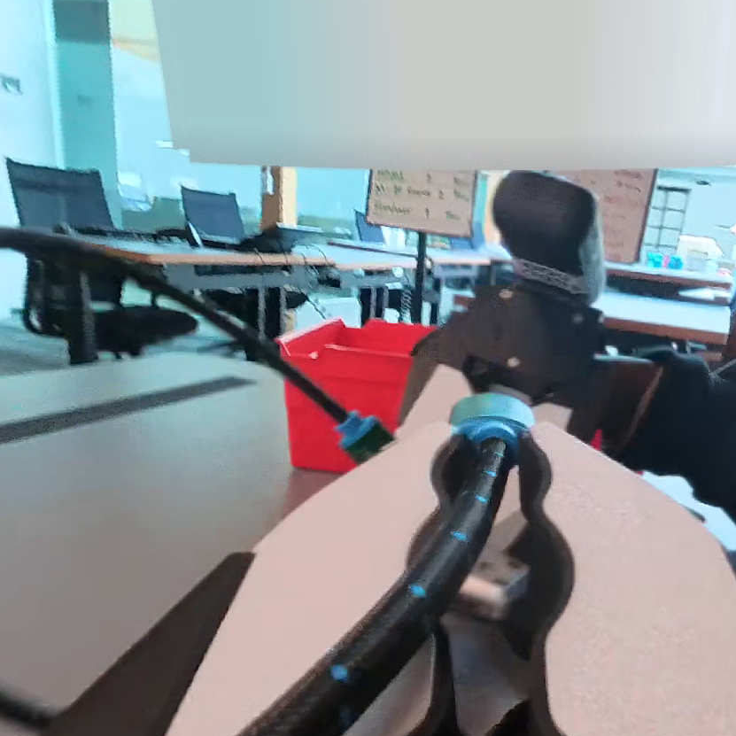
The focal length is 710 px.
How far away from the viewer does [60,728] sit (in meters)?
0.073

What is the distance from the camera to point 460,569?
89 mm

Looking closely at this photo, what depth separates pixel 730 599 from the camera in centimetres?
7.7

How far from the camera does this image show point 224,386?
87.9 centimetres

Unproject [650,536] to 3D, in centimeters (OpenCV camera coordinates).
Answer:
(3.8, 2.3, 8.9)

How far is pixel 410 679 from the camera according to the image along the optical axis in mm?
73

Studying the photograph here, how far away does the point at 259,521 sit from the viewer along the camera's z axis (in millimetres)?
482

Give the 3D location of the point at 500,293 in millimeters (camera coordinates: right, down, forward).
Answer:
(71, -37, 378)

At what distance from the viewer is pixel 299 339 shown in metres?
0.637

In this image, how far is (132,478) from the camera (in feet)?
1.812

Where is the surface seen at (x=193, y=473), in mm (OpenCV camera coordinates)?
(-128, 84, 567)

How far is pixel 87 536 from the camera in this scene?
0.448m
